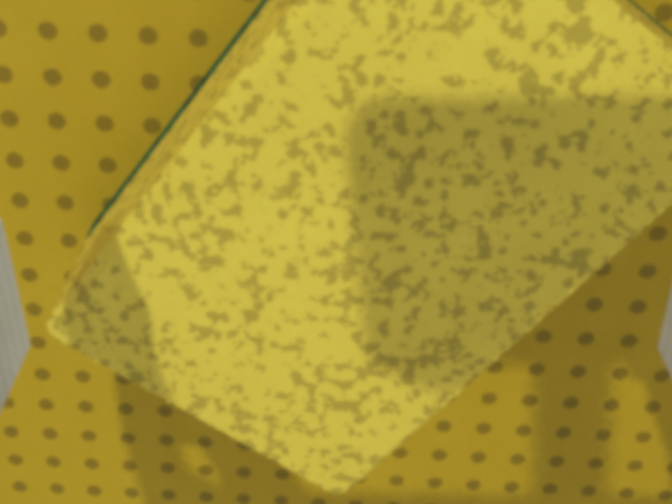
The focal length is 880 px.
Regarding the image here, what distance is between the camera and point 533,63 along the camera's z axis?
121 mm

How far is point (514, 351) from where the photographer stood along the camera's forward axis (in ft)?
0.635

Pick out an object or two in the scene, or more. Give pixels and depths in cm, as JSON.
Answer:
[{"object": "sponge", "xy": [391, 172], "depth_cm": 13.1}]

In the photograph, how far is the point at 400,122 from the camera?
0.127m

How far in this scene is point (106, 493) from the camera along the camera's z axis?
219 mm

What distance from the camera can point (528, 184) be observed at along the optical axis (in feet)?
0.434
